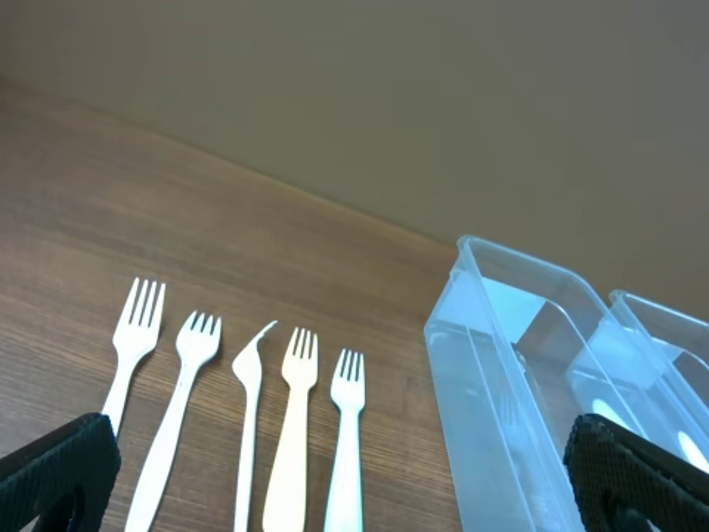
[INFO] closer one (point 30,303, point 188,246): Point 30,303.
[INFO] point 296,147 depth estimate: 598 mm.
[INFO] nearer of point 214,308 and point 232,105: Point 214,308.
